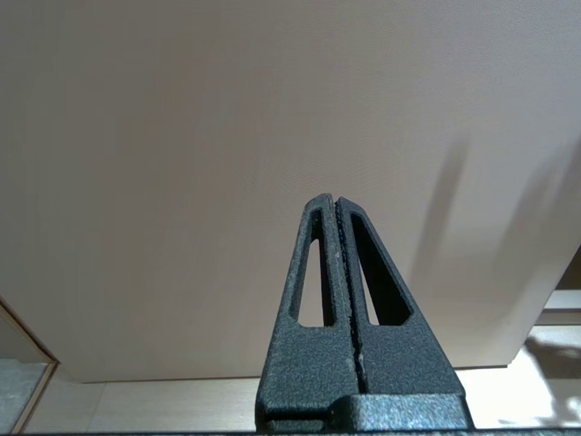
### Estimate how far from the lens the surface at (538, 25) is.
approx. 0.389 m

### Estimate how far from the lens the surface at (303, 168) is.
approx. 0.500 m

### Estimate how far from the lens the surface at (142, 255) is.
approx. 0.603 m

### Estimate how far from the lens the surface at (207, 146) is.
approx. 0.480 m

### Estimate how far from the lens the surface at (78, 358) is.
approx. 0.804 m

